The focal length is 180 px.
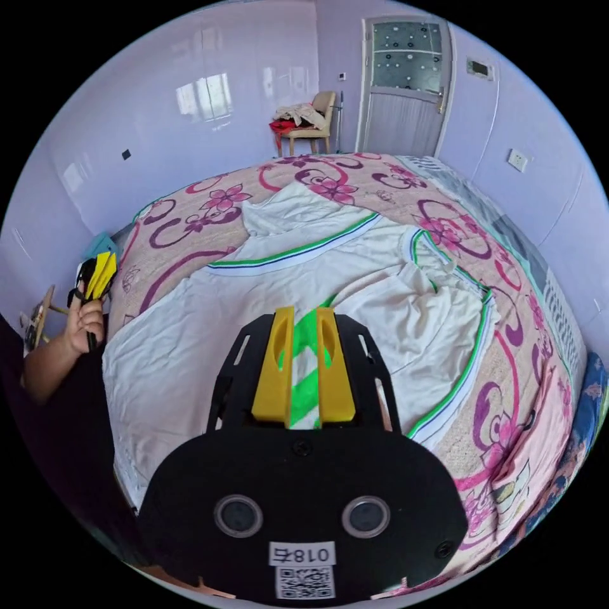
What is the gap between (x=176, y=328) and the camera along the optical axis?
0.217m

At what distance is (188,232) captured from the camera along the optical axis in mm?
315

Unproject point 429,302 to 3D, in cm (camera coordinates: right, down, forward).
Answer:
(18.0, -1.3, 22.6)

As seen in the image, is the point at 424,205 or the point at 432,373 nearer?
the point at 432,373

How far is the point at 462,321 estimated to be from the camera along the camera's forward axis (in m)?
0.214

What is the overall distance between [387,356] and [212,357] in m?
0.218

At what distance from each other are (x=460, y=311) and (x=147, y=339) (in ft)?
1.585

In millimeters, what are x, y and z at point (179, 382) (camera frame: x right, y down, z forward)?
(-164, 93, 187)

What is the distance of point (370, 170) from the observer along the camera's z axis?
1.539 ft

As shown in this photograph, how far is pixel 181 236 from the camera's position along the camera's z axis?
0.309m

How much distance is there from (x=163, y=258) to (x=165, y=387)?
25.0 centimetres

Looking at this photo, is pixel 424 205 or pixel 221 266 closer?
pixel 221 266

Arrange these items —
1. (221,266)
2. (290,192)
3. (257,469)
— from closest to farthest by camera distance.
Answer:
(257,469)
(221,266)
(290,192)

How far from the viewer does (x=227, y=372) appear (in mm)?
73

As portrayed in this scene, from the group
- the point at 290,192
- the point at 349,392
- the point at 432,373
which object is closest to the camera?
the point at 349,392

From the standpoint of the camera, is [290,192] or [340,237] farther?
[290,192]

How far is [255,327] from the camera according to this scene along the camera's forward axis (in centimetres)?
9.7

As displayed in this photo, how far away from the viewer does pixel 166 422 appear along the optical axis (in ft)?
0.526

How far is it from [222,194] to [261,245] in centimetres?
27.4

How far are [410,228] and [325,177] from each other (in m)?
0.290

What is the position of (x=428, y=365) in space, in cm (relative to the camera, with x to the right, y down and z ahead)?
(15.8, 7.1, 19.4)

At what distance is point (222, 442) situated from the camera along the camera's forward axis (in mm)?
44

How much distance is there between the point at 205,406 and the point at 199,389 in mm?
22
